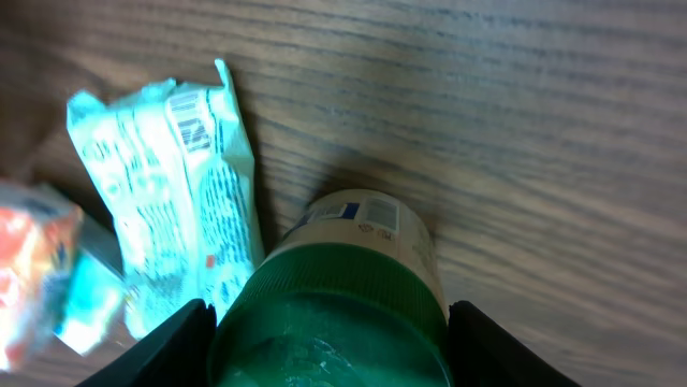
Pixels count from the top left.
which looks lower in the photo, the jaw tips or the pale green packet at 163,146 the jaw tips
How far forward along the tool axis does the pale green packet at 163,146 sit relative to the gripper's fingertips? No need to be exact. 7 cm
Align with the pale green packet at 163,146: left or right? left
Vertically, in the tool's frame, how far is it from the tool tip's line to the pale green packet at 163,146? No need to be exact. up: 3 cm
